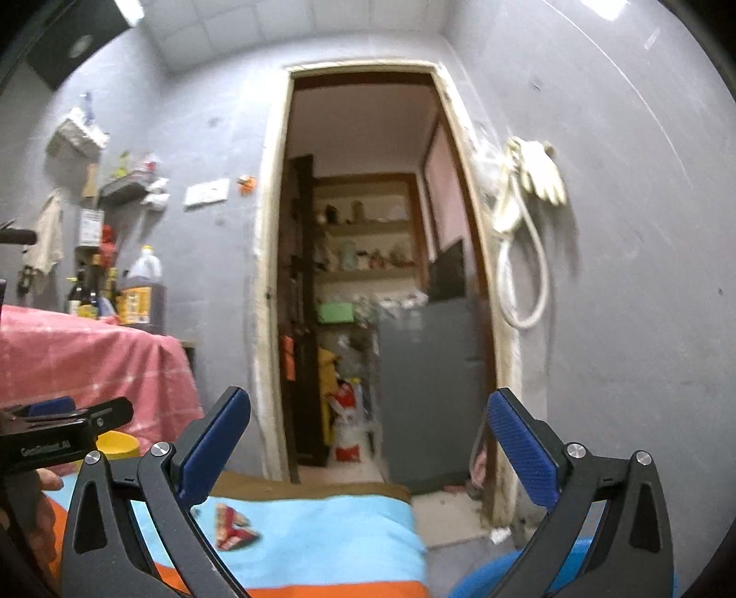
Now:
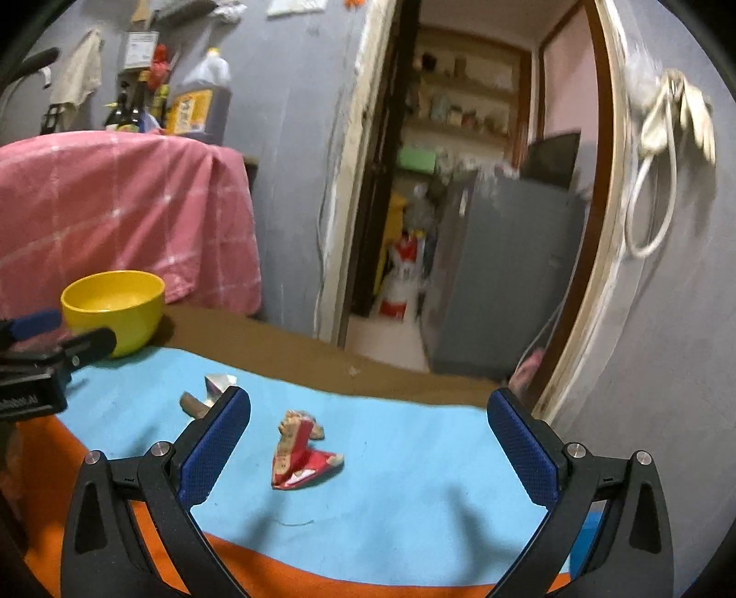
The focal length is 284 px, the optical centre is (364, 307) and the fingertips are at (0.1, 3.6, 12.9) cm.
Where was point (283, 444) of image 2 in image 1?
[218, 521]
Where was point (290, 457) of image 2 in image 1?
[223, 530]
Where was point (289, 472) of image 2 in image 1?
[224, 539]
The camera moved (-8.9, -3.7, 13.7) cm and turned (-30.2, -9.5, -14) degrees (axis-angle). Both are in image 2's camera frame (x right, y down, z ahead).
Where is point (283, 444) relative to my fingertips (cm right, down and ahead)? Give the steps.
Same point in image 1: (218, 521)
Lens distortion: too large to triangulate
Estimated depth ≈ 15.5 cm
Right of the camera ≈ -5.0 cm
Down from the camera ≈ 8.5 cm
From the fingertips = (right, down, depth) - fingertips = (-5.0, 8.5, 15.5) - (0.1, 3.6, 12.9) = (-5.1, 4.9, 2.6) cm
Between the fingers? no
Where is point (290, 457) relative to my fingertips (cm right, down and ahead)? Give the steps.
Same point in image 1: (223, 530)
Lens distortion: too large to triangulate
Estimated depth ≈ 15.4 cm
Right of the camera ≈ -4.6 cm
Down from the camera ≈ 9.4 cm
From the fingertips = (right, down, depth) - fingertips = (-4.6, 9.4, 15.4) - (0.1, 3.6, 12.9) = (-4.7, 5.8, 2.5) cm
Between the fingers? no
